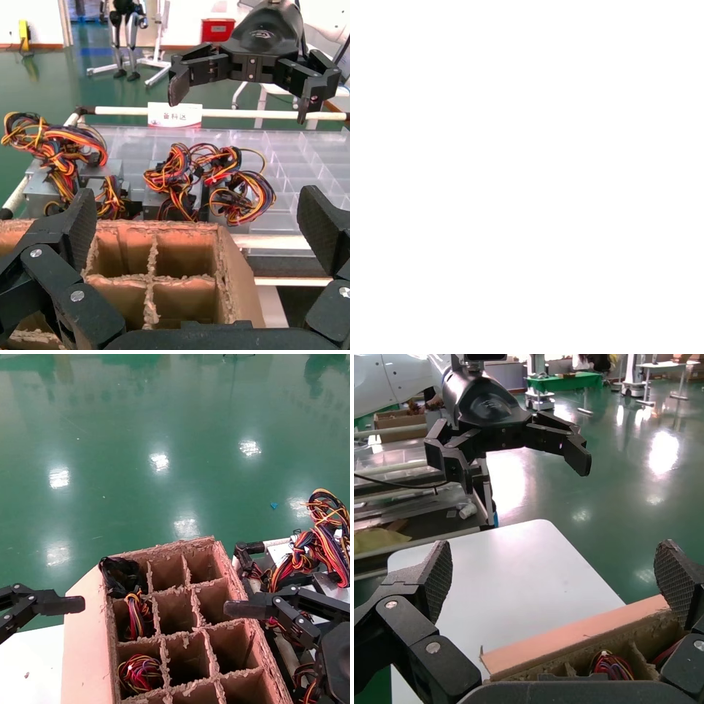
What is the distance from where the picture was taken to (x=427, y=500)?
6.013ft

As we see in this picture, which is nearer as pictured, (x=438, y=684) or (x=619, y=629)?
(x=438, y=684)

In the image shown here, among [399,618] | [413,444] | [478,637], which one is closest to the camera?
[399,618]

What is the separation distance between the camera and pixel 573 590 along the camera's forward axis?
82.6 centimetres

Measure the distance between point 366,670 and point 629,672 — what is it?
360 mm

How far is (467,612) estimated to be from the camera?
77.0cm

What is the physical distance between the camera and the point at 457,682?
0.233ft

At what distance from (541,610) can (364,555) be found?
0.940 meters

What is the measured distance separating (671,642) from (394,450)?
147.5 cm

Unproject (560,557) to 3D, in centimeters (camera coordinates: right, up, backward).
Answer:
(9.4, -8.5, -93.8)

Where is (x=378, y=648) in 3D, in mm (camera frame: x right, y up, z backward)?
(-45, -36, -95)

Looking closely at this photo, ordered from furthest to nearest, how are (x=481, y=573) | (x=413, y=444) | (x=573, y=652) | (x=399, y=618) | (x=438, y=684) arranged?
(x=413, y=444) → (x=481, y=573) → (x=573, y=652) → (x=399, y=618) → (x=438, y=684)

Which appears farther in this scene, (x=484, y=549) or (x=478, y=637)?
(x=484, y=549)

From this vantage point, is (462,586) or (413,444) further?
(413,444)

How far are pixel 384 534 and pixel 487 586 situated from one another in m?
0.835

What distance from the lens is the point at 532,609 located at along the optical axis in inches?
30.53

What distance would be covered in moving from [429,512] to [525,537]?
89.3 cm

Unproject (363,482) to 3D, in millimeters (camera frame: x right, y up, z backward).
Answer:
(-641, 179, -1230)

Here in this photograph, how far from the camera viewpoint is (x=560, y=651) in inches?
15.22

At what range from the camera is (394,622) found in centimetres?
9.1

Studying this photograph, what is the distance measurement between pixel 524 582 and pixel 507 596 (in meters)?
0.068

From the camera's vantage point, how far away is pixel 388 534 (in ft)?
4.834

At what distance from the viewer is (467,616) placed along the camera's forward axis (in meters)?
0.761
